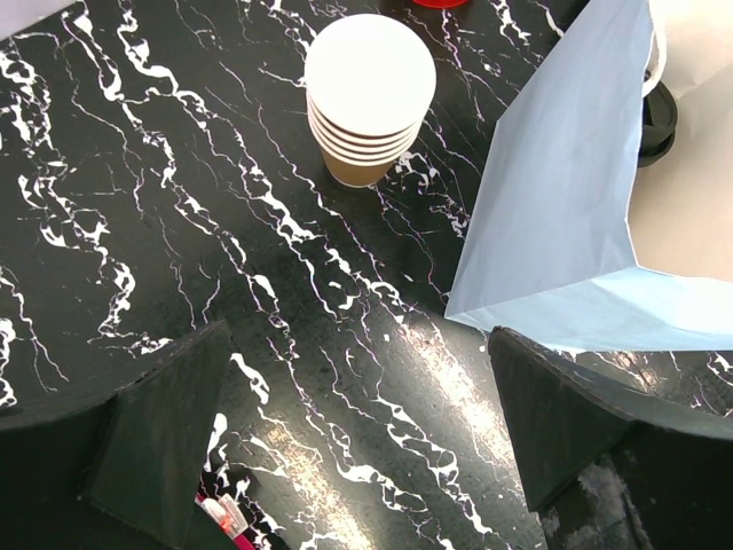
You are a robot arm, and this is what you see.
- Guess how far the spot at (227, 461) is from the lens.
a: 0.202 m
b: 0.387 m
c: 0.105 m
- b
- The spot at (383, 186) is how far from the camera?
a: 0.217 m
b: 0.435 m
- b
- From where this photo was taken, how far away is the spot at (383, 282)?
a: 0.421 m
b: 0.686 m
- a
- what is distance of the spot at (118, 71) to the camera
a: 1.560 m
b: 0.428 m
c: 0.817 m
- b
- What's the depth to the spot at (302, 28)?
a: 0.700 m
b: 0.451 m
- b
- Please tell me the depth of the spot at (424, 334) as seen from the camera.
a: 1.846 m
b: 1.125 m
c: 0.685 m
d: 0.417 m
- d
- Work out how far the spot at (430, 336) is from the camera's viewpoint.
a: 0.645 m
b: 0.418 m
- b
